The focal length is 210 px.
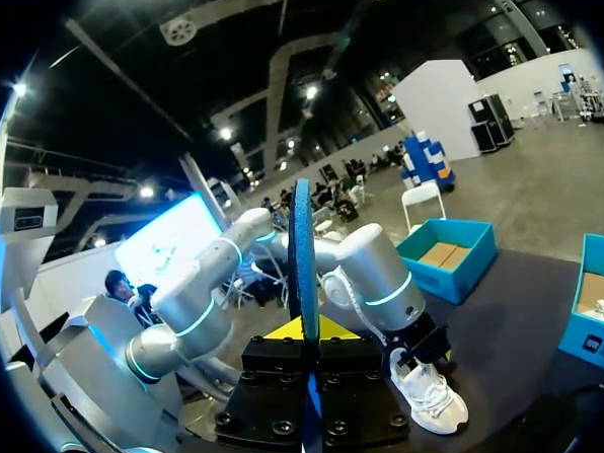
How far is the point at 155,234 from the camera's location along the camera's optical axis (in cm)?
158.6

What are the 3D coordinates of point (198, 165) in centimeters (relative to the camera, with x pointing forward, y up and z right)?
(600.7, 194.8, -329.1)

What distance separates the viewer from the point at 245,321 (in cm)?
329.9

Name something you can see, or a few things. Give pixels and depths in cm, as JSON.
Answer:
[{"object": "shoe", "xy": [431, 389], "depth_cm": 29.1}]

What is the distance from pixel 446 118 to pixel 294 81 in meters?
4.511

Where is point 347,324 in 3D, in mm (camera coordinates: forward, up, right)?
(806, -407, 185)

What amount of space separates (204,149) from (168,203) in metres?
1.949

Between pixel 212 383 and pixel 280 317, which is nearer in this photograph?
pixel 212 383

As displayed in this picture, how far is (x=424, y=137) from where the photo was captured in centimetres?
329.2

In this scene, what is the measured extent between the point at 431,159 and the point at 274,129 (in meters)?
5.170

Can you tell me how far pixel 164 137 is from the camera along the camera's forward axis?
14.713 feet

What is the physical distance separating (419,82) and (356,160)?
135.82 inches

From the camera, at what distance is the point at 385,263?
31.5 centimetres

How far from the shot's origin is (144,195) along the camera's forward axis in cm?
500.0

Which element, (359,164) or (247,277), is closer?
(247,277)

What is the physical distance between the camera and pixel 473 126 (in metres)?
3.791

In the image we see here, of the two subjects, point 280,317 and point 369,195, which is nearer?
point 280,317

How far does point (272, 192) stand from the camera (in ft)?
22.177
